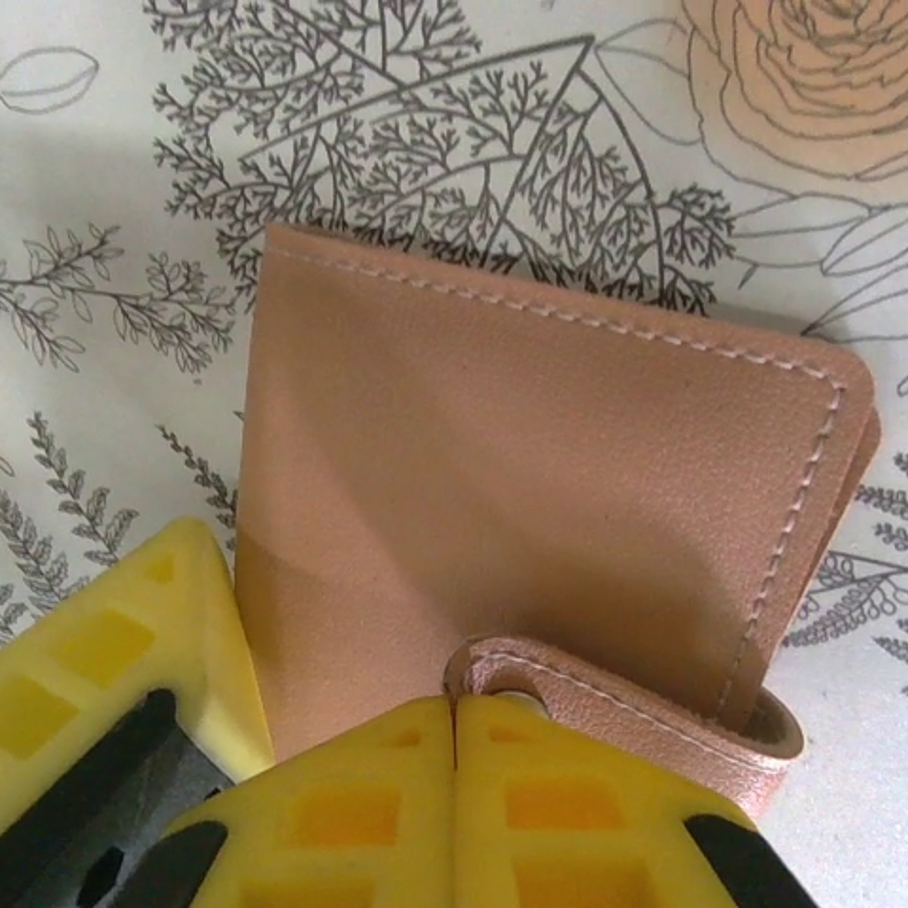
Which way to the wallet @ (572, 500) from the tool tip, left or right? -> right
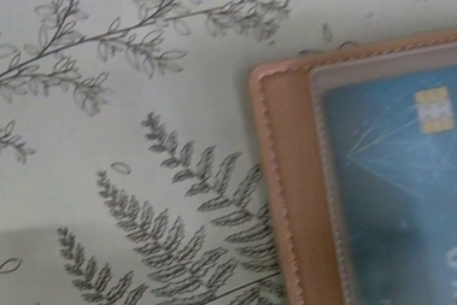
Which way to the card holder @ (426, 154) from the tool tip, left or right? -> right
